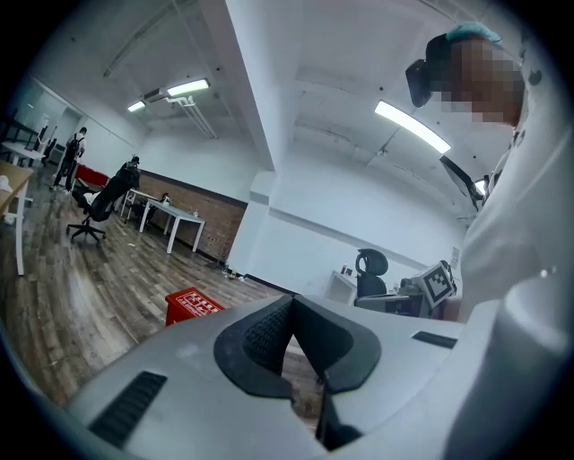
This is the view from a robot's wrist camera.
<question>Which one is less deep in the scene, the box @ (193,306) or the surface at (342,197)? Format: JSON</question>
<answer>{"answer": "box @ (193,306)"}</answer>
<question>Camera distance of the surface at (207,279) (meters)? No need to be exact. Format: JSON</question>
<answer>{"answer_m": 1.8}</answer>
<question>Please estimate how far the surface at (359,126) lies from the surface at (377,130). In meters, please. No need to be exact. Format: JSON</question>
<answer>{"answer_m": 0.3}</answer>
